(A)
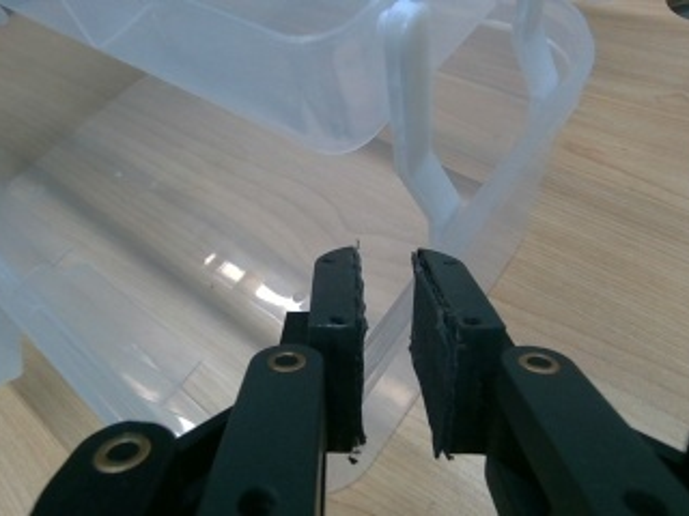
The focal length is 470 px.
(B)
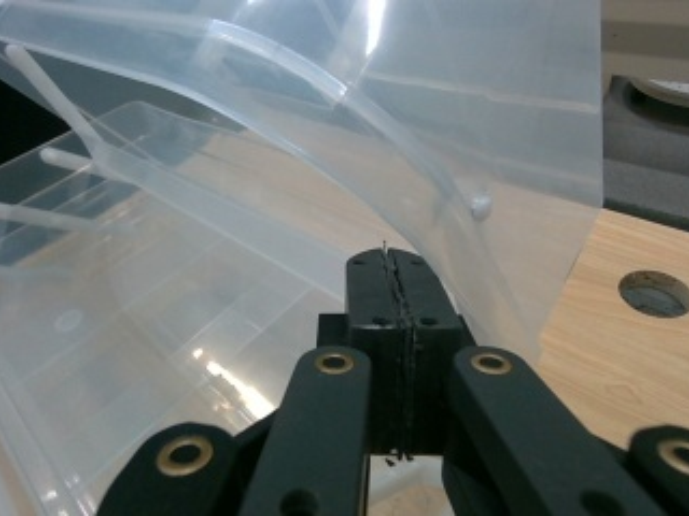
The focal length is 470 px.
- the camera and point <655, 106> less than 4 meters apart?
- Yes.
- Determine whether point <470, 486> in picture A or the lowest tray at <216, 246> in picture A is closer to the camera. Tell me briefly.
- Looks like point <470, 486> in picture A.
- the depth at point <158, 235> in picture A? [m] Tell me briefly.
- Looks like 0.273 meters.
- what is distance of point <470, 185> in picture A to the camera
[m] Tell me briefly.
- The camera is 0.252 meters from point <470, 185> in picture A.
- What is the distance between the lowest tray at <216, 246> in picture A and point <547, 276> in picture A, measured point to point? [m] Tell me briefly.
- Straight line: 0.173 meters.
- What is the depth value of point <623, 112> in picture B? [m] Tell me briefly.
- It's roughly 1.657 meters from the lens.
